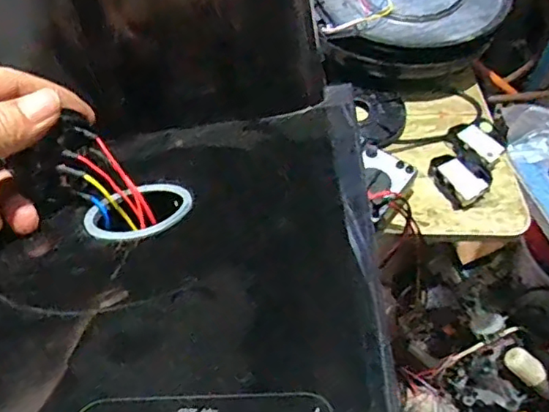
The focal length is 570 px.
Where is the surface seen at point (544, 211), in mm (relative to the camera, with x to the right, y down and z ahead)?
(359, 7, 814)

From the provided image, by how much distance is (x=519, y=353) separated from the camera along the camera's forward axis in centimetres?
93.8

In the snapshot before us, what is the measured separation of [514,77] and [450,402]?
0.677 metres

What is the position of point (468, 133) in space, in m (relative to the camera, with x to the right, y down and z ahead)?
(0.268, -0.103, 0.834)

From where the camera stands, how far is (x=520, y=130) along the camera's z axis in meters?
0.906

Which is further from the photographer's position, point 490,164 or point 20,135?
point 490,164

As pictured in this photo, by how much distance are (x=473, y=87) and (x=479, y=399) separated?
51.8 cm

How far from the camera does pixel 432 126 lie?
87.9 centimetres

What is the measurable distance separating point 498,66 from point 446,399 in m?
0.680

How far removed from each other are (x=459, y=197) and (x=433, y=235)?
0.228 ft

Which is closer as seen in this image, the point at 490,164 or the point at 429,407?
the point at 490,164

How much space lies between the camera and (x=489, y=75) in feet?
3.688

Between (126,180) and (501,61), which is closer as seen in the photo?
(126,180)

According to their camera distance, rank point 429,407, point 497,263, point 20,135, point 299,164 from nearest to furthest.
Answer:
point 20,135
point 299,164
point 429,407
point 497,263

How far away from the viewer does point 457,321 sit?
1092 millimetres

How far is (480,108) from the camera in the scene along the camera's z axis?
909 millimetres

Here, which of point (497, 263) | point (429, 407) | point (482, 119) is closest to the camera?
point (482, 119)

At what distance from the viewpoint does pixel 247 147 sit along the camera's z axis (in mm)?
329

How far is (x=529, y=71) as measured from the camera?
4.051 feet

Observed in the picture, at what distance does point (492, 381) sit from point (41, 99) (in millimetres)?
916

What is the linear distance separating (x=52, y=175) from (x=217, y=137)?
10.2cm

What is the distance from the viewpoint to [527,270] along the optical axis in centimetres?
111.1

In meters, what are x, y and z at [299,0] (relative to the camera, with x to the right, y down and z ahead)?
(0.014, -0.121, 0.337)
